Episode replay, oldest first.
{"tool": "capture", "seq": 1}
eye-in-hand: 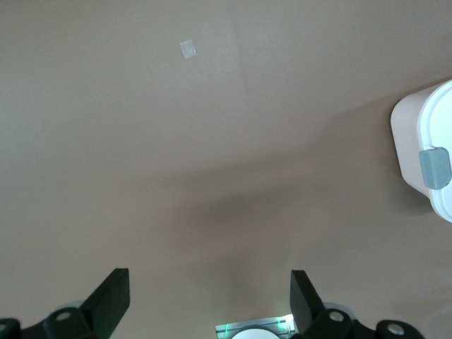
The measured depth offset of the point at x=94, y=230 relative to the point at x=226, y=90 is 9.1cm.
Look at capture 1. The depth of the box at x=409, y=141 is 46.3cm.
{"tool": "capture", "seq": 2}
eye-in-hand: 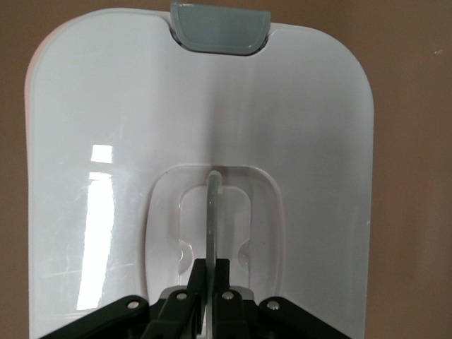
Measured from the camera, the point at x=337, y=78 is 17.8cm away.
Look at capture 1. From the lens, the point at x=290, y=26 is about 49.4cm away.
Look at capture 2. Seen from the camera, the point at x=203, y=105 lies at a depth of 18.0cm.
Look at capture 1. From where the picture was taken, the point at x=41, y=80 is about 52.8cm away.
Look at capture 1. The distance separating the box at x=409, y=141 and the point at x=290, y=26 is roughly 29.1cm.
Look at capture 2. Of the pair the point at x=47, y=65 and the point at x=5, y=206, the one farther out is the point at x=5, y=206.
